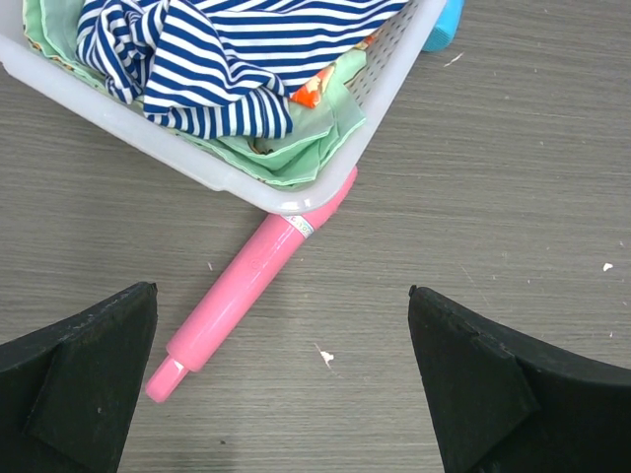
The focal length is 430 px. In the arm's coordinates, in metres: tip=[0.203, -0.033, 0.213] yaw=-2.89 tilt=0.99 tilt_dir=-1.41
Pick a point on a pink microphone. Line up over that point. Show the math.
Pink microphone: at (250, 286)
Spot straight below the gripper: (252, 287)
Offset right in the picture ≈ -0.001 m
Offset up in the picture ≈ 0.001 m
Picture right, in the arm's axes = (cos(yaw), sin(yaw)) = (cos(-2.89), sin(-2.89)) = (-0.969, -0.249)
Picture up, in the arm's axes = (-sin(yaw), cos(yaw)) = (0.249, -0.969)
Move = offset right · picture right + offset up · picture up = -0.001 · (-0.969, -0.249) + 0.001 · (0.249, -0.969) = (0.001, -0.001) m
New position = tip + move = (0.203, -0.033) + (0.001, -0.001) = (0.204, -0.034) m
Distance to move = √(0.001² + (-0.001)²) = 0.001 m
Lined up before moving (within 0.02 m)? 0.001 < 0.02, so yes
